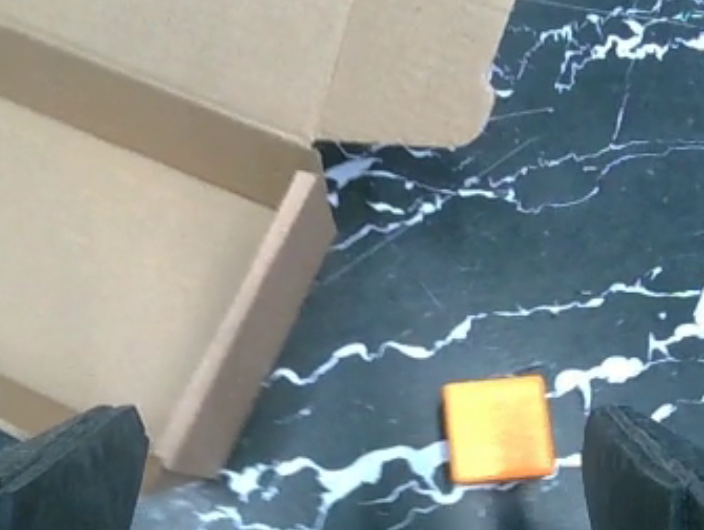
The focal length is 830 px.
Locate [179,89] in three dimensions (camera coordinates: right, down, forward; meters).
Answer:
(-0.049, -0.050, 0.245)

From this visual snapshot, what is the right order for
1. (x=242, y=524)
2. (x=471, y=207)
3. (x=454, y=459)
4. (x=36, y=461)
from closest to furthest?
(x=36, y=461) < (x=454, y=459) < (x=242, y=524) < (x=471, y=207)

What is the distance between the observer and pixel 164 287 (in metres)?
0.282

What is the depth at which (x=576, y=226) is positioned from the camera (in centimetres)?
27.5

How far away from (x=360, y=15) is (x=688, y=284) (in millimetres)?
135

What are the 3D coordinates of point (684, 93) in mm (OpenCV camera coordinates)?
(115, -59, 286)

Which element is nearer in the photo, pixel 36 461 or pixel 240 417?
pixel 36 461

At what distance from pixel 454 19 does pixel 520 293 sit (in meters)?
0.096

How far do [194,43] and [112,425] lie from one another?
0.141 m

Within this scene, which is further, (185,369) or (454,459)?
(185,369)

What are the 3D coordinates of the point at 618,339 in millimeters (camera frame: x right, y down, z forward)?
(86, 24, 262)

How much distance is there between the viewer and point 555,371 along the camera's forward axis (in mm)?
261

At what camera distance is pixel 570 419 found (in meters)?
0.256

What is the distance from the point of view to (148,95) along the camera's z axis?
0.833 ft

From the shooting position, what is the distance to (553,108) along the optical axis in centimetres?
28.9

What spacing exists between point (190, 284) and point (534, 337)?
4.55 inches

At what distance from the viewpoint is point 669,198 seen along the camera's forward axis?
0.901ft

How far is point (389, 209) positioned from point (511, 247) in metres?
0.043

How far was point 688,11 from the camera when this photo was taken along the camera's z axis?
0.295 meters

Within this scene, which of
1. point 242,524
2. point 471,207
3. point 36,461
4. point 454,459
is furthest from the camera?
point 471,207

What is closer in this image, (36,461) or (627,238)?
(36,461)

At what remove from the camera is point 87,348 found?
277 millimetres
